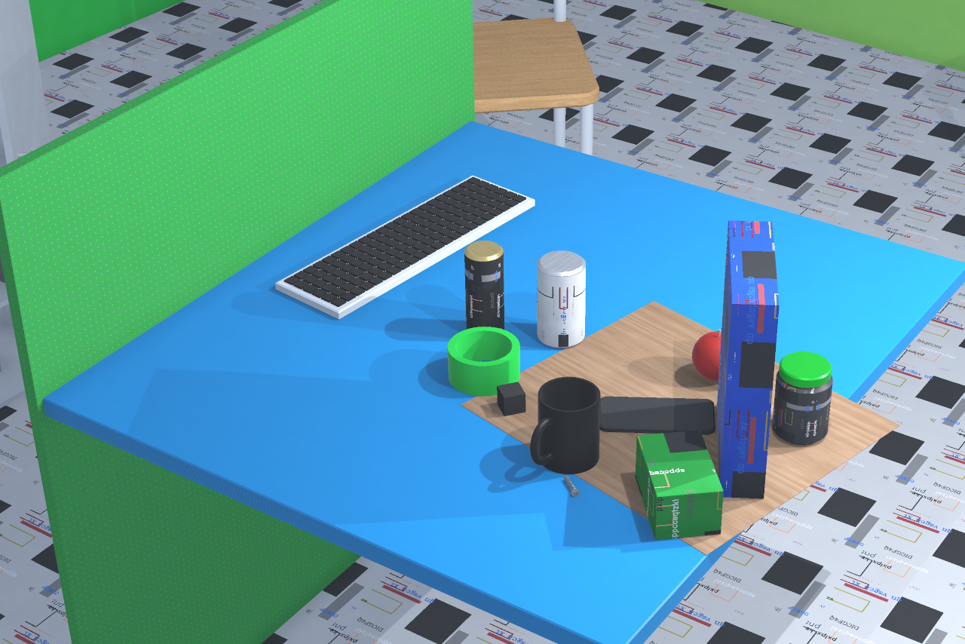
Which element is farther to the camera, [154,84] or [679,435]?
[154,84]

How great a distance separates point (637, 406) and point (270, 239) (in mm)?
682

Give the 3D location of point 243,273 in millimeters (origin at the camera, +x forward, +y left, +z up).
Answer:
(2688, 354, 72)

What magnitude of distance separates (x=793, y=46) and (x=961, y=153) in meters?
0.744

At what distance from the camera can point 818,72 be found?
194.16 inches

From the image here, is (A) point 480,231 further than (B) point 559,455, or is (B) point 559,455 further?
(A) point 480,231

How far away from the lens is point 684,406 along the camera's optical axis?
2.360 metres

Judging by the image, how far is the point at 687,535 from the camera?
84.41 inches

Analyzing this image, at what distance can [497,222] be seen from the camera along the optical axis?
2.782 m

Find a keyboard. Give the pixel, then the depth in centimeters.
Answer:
(403, 246), 271.1 centimeters

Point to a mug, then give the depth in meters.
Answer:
(567,426), 2.216 meters

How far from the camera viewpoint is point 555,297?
8.040ft

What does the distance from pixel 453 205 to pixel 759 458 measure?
2.696 ft

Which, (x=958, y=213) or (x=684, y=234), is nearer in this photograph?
(x=684, y=234)

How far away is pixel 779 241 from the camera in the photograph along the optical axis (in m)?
2.738

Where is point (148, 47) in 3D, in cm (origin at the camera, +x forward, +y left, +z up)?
(515.5, 94.7, 77.8)

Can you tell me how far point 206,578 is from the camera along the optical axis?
2855 mm

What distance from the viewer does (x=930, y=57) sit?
4962 mm

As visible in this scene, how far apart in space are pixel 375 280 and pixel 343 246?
0.121m
